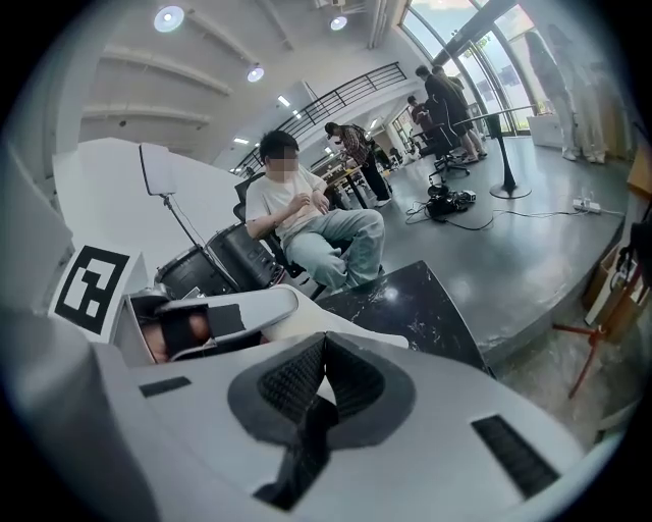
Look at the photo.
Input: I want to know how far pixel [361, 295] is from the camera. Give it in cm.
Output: The camera is 25 cm from pixel [361, 295].
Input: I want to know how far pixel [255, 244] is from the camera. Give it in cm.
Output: Maybe 205 cm.
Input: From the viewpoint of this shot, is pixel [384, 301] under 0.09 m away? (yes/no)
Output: No.
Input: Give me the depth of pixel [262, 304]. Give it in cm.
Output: Somewhere near 11 cm.
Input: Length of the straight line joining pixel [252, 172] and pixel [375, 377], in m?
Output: About 7.32 m apart.
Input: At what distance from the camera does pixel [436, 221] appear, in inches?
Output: Its depth is about 48 in.
